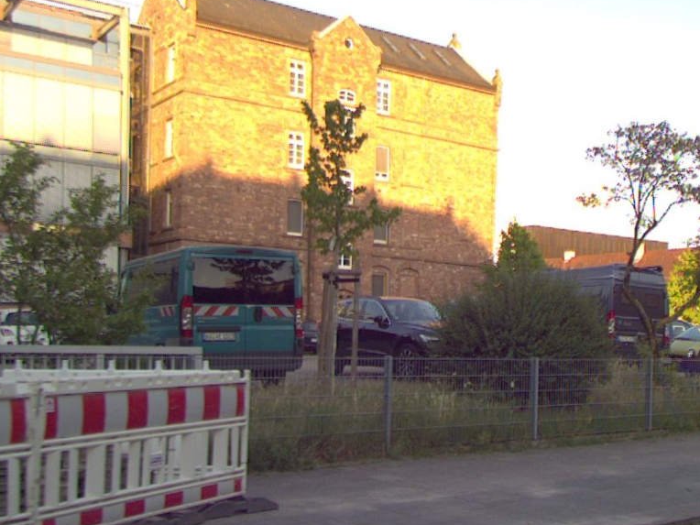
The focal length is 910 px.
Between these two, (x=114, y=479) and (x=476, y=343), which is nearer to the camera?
(x=114, y=479)

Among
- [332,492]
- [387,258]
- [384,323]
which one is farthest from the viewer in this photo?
[387,258]

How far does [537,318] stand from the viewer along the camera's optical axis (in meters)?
13.4

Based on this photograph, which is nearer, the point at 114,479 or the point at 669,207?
the point at 114,479

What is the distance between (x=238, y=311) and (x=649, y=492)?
740 cm

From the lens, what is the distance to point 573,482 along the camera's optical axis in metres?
8.72

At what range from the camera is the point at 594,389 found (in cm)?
1394

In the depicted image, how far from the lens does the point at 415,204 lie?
5791 centimetres

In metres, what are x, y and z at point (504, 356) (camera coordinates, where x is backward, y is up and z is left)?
(-13.54, -1.37, -2.35)

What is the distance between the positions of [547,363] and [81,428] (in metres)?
9.05

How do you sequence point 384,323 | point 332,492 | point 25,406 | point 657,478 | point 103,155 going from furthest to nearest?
point 103,155 → point 384,323 → point 657,478 → point 332,492 → point 25,406

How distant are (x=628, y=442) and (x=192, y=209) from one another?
131 ft

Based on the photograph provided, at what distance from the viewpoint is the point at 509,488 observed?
27.0ft

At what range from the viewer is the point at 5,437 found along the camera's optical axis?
5.22m

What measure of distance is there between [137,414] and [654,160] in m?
11.6

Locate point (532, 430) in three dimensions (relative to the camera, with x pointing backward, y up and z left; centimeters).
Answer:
(-1186, -214, -244)

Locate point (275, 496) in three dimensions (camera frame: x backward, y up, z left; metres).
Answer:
(-7.77, -1.94, 0.64)

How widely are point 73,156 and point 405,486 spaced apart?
4101 cm

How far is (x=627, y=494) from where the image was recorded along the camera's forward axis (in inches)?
316

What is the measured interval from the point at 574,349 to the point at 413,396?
3305mm

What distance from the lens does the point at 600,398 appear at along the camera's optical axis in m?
15.2

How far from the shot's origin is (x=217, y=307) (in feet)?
44.9

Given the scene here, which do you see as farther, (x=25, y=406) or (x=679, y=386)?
(x=679, y=386)
